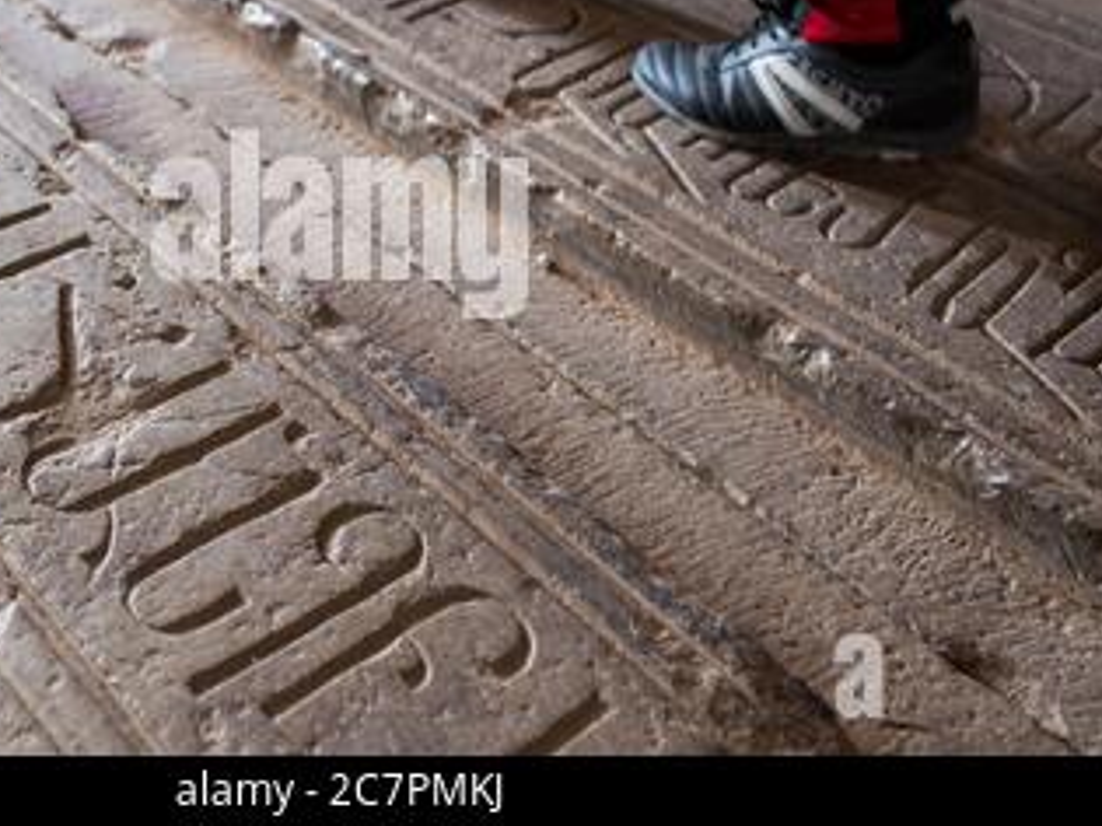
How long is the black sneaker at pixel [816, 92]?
0.27 m
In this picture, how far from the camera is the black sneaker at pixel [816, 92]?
1.49 m
